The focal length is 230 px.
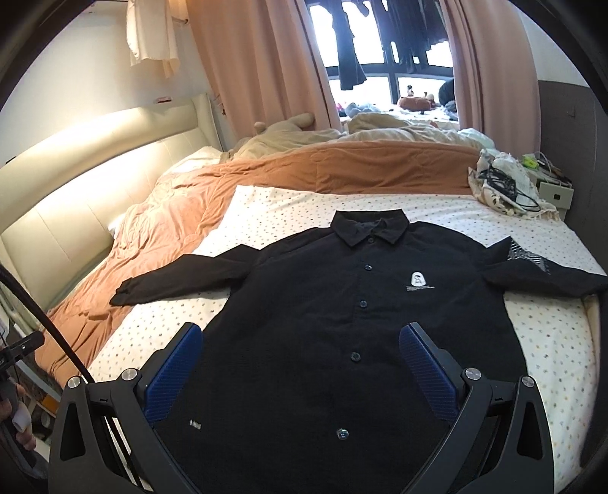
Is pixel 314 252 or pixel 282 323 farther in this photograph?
pixel 314 252

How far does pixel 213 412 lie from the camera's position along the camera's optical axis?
0.253m

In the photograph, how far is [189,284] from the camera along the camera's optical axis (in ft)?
1.662

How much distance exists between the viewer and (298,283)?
45.1 cm

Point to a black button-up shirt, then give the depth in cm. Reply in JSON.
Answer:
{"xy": [342, 319], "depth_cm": 36.5}

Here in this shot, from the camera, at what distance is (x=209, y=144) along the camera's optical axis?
168.8cm

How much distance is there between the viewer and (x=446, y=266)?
0.411 metres

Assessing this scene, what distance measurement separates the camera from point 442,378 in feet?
0.231

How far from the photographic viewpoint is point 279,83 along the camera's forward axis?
1.418 metres

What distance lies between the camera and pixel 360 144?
0.829 m

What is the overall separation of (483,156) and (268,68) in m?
1.536

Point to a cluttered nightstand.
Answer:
(535, 177)

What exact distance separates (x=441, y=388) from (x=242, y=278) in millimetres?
459

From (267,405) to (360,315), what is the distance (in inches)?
7.71

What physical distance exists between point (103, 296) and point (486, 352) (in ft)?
3.103

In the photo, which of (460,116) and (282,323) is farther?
(460,116)

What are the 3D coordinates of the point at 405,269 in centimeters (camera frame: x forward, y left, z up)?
(43.4, -19.4, -1.0)

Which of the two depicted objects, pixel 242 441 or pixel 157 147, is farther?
pixel 157 147

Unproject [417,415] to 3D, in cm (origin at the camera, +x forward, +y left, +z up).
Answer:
(21.1, -12.7, -17.1)
